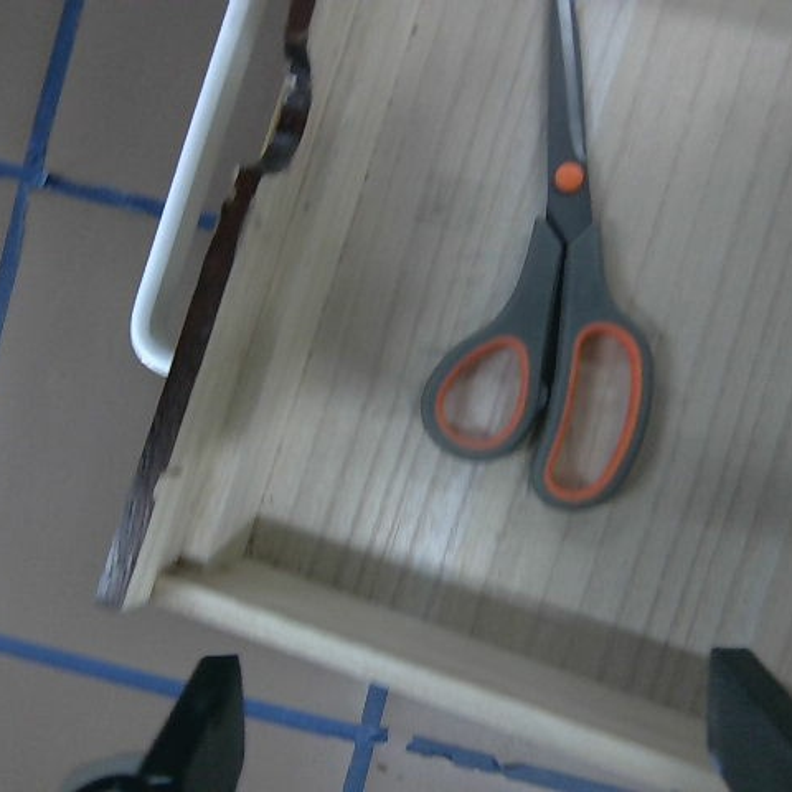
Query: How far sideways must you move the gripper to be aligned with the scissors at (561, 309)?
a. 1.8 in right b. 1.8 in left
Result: a
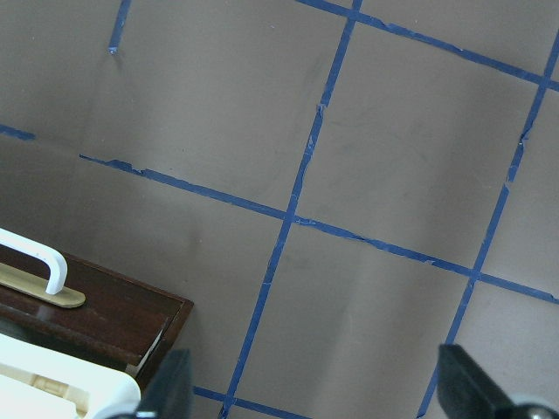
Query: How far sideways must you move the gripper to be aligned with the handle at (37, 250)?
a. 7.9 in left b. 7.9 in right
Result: a
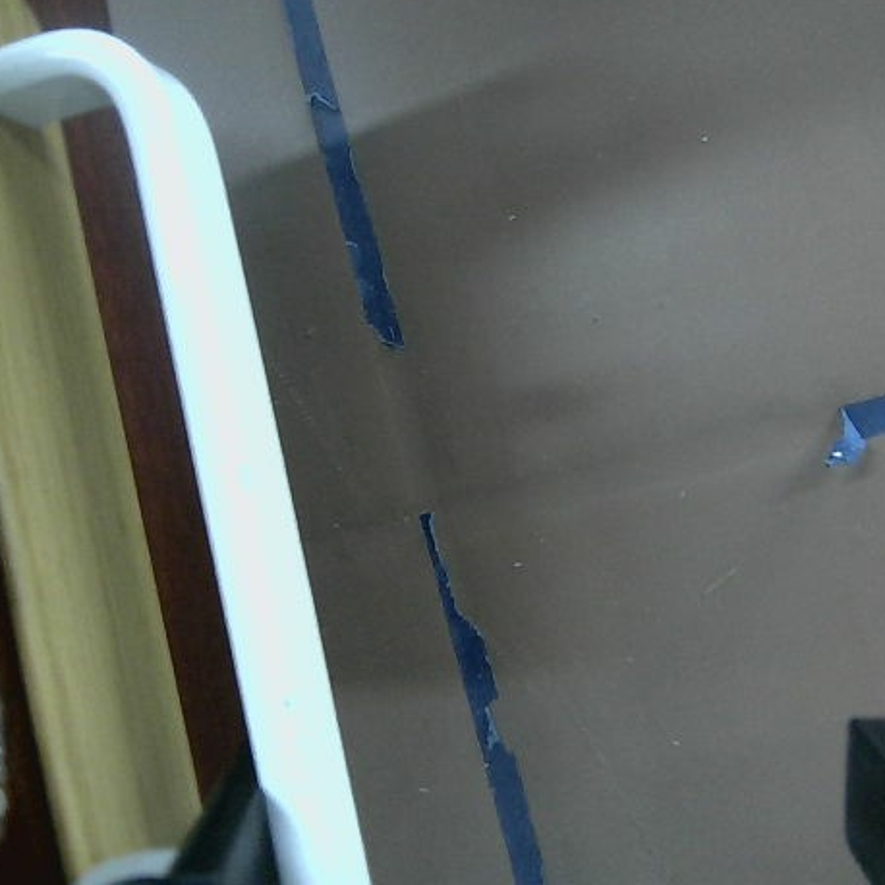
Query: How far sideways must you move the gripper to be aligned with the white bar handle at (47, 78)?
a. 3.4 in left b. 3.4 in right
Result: a
